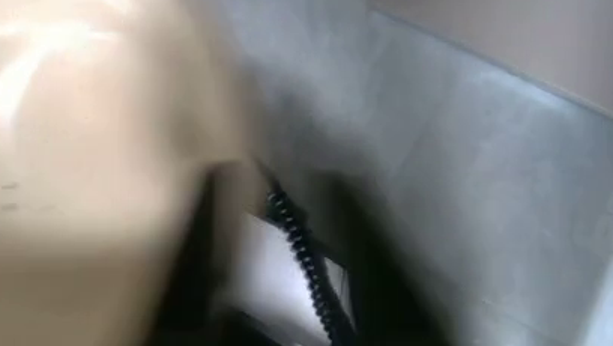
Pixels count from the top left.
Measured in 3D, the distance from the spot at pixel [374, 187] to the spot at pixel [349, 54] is 18.0 cm.
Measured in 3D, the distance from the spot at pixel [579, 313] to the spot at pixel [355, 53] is 42.1 cm.
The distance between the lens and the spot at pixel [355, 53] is 67.4 cm.
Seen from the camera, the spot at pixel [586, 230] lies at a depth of 62.4 cm.
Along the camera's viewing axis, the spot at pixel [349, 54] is 67.6 cm out.
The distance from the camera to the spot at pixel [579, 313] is 62.3 cm.
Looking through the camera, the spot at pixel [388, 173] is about 66.5 cm away.
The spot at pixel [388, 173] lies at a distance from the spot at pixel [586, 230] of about 23.7 cm.
